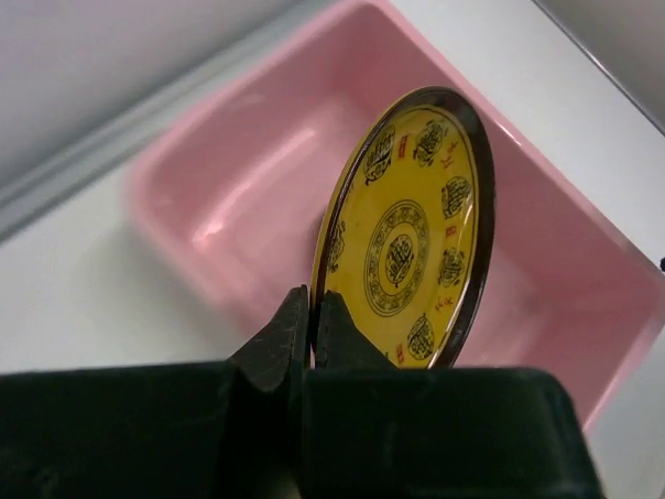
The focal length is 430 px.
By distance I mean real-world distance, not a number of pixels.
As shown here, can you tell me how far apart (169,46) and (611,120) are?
0.62m

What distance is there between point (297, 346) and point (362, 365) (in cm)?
1.7

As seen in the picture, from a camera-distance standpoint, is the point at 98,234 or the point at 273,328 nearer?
the point at 273,328

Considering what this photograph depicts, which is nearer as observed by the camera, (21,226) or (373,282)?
(373,282)

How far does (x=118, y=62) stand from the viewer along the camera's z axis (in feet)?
1.49

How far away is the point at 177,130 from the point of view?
340 mm

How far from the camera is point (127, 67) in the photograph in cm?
46.9

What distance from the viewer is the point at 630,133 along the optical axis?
2.048ft

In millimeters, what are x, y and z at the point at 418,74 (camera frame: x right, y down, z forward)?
(88, -177, 432)

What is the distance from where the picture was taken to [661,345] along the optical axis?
0.54 m

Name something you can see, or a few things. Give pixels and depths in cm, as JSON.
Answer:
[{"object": "amber-yellow plate", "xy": [412, 236], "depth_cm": 21.0}]

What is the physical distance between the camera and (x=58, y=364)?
414 millimetres

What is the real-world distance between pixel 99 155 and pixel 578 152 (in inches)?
24.27

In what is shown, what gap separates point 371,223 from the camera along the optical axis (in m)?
0.19

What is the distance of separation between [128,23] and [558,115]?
1.830ft

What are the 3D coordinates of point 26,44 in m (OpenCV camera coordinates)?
(-0.262, -0.175, 0.373)

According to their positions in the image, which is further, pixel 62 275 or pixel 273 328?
pixel 62 275

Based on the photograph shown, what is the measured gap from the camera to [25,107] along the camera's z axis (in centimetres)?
42.0
